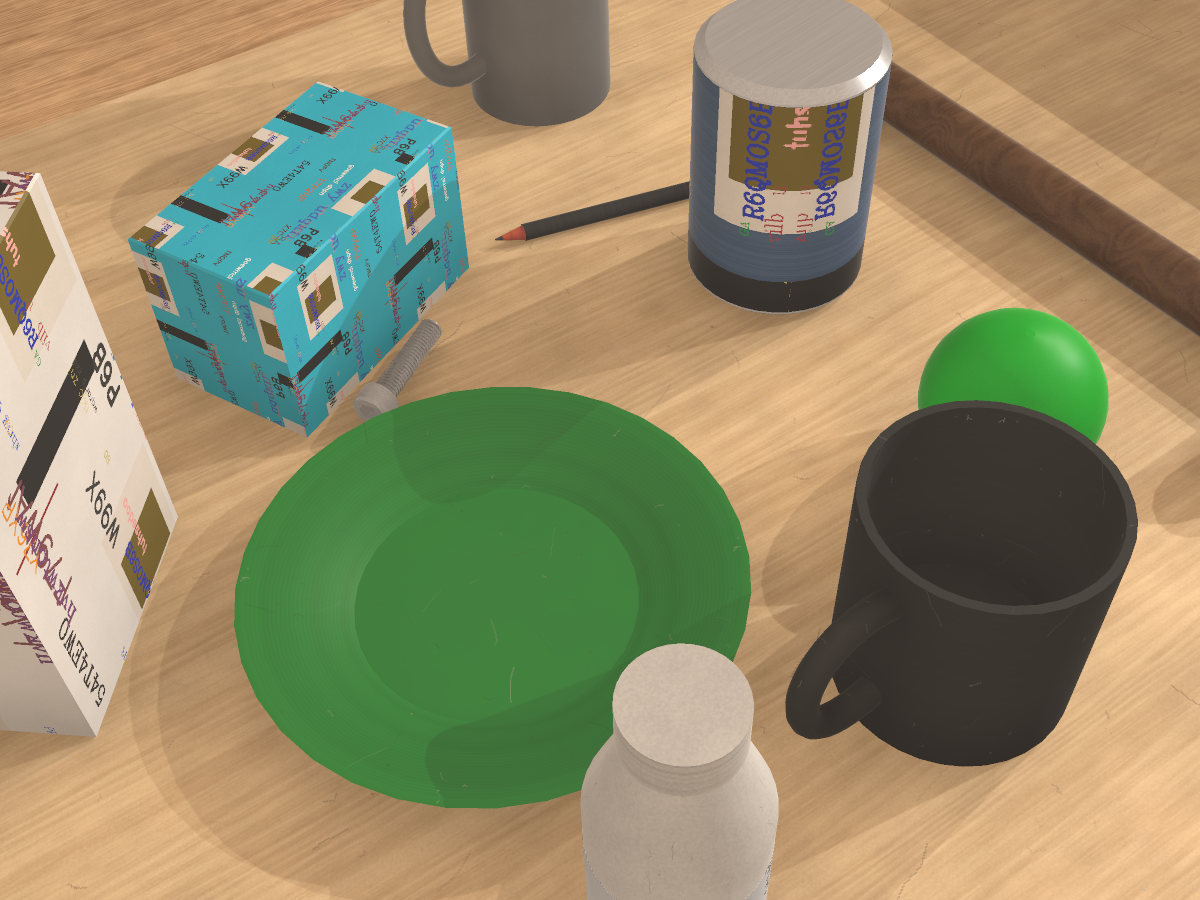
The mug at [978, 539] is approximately 3.0 inches in width.
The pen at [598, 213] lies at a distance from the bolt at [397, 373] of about 5.1 inches.
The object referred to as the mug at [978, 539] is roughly 4.5 inches long.
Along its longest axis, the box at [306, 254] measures 5.6 inches.
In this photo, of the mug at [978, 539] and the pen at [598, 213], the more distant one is the pen.
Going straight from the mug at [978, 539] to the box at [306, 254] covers 10.1 inches.
